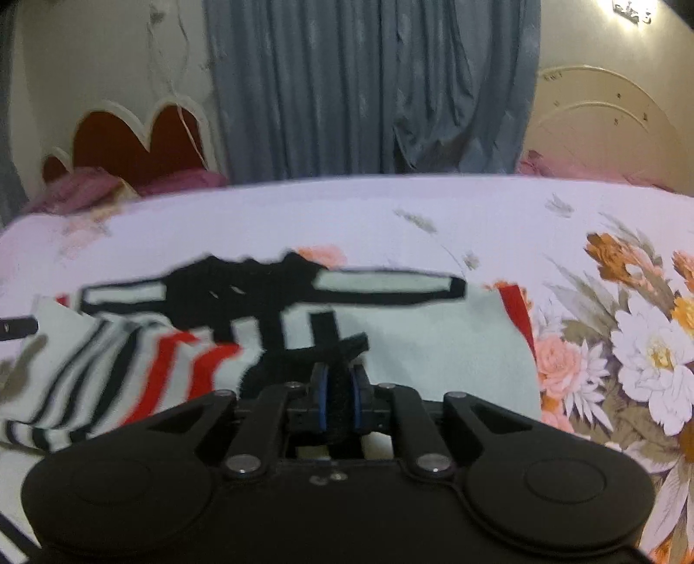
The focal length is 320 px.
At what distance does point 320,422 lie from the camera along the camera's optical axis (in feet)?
0.30

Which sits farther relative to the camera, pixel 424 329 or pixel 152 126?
pixel 152 126

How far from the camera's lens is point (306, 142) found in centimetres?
136.3

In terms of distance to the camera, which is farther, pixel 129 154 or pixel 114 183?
pixel 129 154

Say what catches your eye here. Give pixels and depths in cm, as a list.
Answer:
- pink floral bedsheet (434, 208): 38.0 cm

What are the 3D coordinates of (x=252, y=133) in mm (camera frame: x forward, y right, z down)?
(1333, -422, -761)

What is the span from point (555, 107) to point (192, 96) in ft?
5.96

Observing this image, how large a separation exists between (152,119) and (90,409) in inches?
67.35

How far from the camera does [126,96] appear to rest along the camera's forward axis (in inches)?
47.56

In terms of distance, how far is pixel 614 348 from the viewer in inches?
7.69

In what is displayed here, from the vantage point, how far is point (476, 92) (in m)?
1.04

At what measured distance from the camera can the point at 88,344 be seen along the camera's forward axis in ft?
0.76

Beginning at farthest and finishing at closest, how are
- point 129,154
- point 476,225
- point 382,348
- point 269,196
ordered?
point 129,154, point 269,196, point 476,225, point 382,348

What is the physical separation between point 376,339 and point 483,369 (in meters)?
0.08

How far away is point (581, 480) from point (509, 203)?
42.0cm

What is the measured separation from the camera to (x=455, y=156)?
4.169 feet

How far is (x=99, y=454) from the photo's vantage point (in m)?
0.05

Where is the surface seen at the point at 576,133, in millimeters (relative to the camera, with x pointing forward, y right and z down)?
(1200, 1232, -853)
